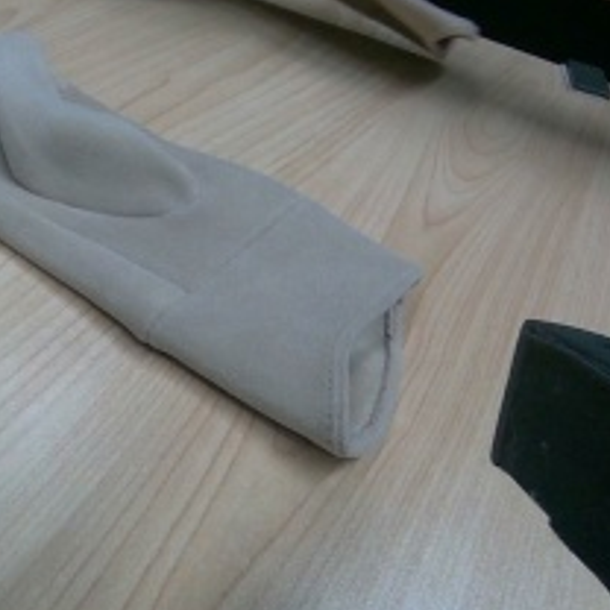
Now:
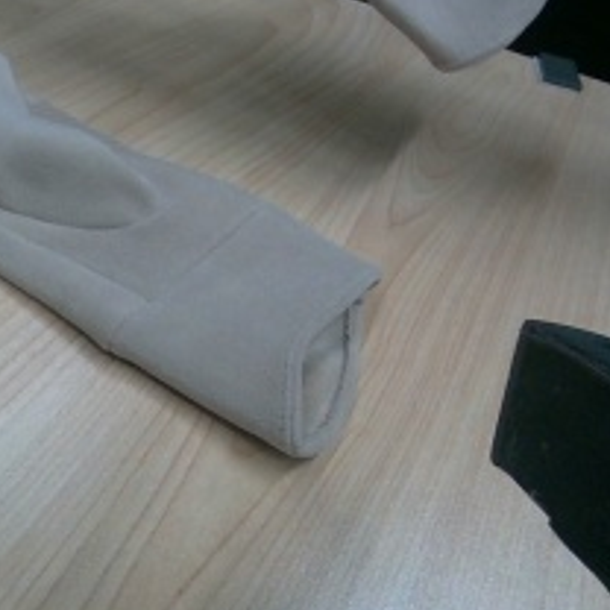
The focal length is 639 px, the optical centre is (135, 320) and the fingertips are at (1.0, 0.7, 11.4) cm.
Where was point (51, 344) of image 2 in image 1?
[85, 333]
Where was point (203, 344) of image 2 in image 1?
[245, 338]
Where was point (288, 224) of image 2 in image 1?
[327, 219]
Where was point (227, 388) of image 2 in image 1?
[270, 384]
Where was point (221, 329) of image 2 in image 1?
[262, 323]
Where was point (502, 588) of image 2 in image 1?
[557, 600]
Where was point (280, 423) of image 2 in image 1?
[326, 421]
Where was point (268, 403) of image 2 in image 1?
[314, 400]
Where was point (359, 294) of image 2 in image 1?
[402, 292]
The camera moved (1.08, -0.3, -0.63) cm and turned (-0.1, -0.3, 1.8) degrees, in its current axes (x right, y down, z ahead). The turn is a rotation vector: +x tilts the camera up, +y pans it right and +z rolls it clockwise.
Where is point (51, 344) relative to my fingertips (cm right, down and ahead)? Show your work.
Same point in image 1: (85, 333)
Lens distortion: small
Corrected for the turn = (85, 333) rotated by (0.1, 0.3, -1.8) degrees = (89, 333)
Disparity in x = 89 - 51 = 38 px
Pixels from centre = 89 - 135 = -46 px
Depth = (focal length × move right - pixels from centre × move ahead) / disparity = (639 × 1.08 - (-46) × (-0.63)) / 38 = (690.12 - 28.98) / 38 = 661.14 / 38 = 17.4 cm
Right of the camera = (x - centre x) × depth / focal length = (51 - 135) × 17.4 / 639 = -2.3 cm
Down from the camera = (y - centre y) × depth / focal length = (344 - 320) × 17.4 / 639 = 0.7 cm
Offset = (right, down, depth) - fingertips = (-2.3, 0.7, 17.4) - (1.0, 0.7, 11.4) = (-3.3, 0.0, 6.0) cm
If I closed now, would that point be between the fingertips? no
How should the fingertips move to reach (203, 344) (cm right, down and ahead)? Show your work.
Same point in image 1: (245, 338)
Lens distortion: small
Corrected for the turn = (245, 338) rotated by (0.1, 0.3, -1.8) degrees = (249, 333)
Disparity in x = 249 - 203 = 46 px
Pixels from centre = 249 - 135 = 114 px
Depth = (focal length × move right - pixels from centre × move ahead) / disparity = (639 × 1.08 - 114 × (-0.63)) / 46 = (690.12 - (-71.82)) / 46 = 761.94 / 46 = 16.6 cm
Right of the camera = (x - centre x) × depth / focal length = (203 - 135) × 16.6 / 639 = 1.8 cm
Down from the camera = (y - centre y) × depth / focal length = (344 - 320) × 16.6 / 639 = 0.6 cm
Offset = (right, down, depth) - fingertips = (1.8, 0.6, 16.6) - (1.0, 0.7, 11.4) = (0.8, -0.1, 5.2) cm
If I closed now, would that point be between the fingertips? no
